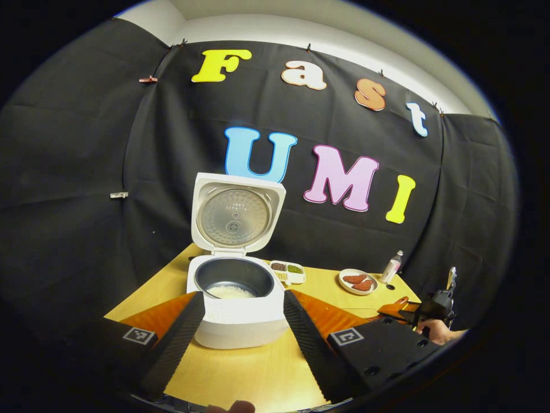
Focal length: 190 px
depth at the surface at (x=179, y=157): 29.8 inches
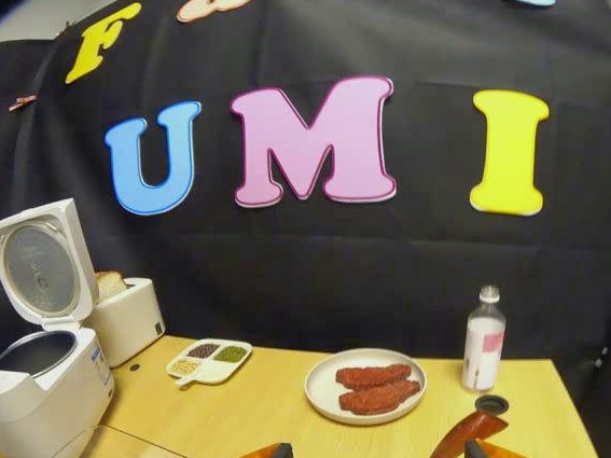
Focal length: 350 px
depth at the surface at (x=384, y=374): 20.7 inches
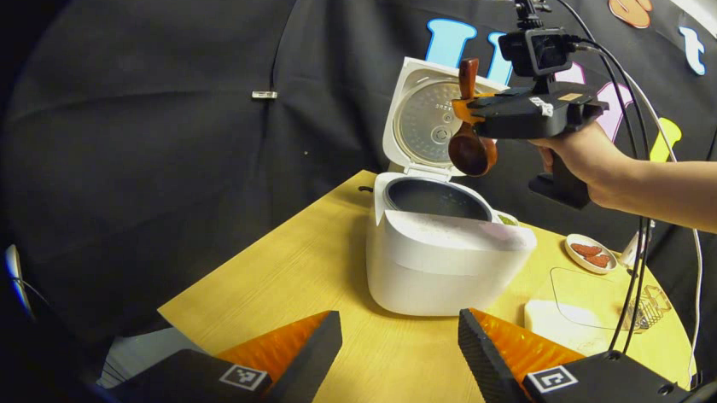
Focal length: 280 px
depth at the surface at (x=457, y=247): 11.9 inches
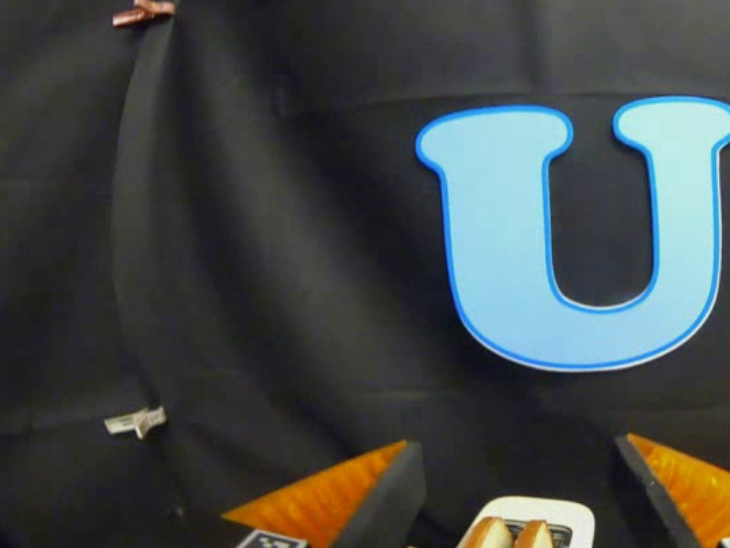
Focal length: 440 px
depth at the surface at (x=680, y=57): 11.0 inches
